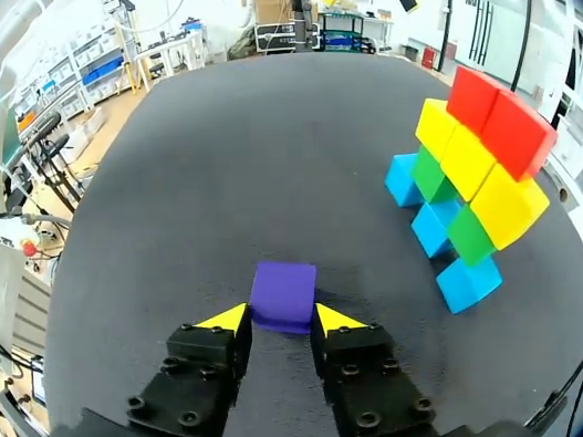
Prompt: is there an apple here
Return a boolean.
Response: false

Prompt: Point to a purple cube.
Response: (283,292)

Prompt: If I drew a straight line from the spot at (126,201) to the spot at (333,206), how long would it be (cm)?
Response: Roughly 19.4 cm in a straight line.

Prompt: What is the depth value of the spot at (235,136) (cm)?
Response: Somewhere near 23.9 cm.

